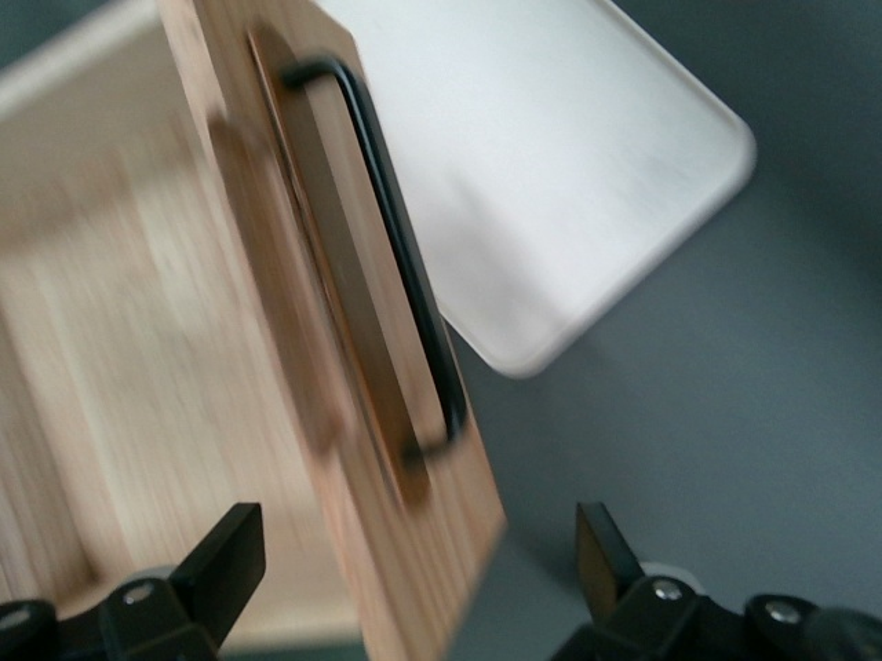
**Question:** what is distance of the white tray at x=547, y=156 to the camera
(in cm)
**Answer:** About 43.1 cm

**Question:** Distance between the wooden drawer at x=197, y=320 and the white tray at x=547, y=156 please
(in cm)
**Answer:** About 29.3 cm

